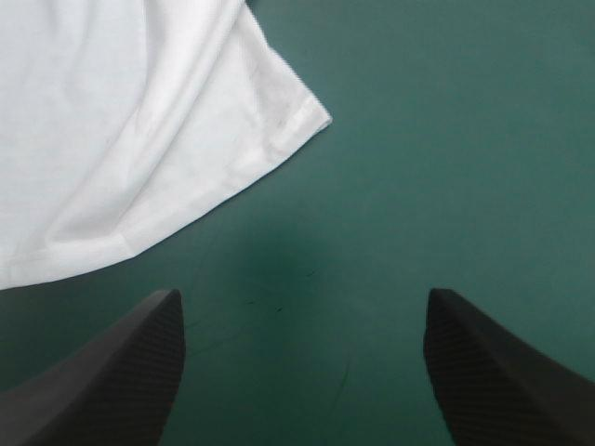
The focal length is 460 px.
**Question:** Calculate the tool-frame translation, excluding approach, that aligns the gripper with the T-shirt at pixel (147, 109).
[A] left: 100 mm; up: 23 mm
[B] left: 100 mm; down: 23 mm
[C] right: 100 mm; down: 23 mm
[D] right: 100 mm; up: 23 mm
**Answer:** [A] left: 100 mm; up: 23 mm

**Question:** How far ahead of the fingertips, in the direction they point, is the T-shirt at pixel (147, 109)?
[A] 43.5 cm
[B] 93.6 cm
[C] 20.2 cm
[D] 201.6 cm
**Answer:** [C] 20.2 cm

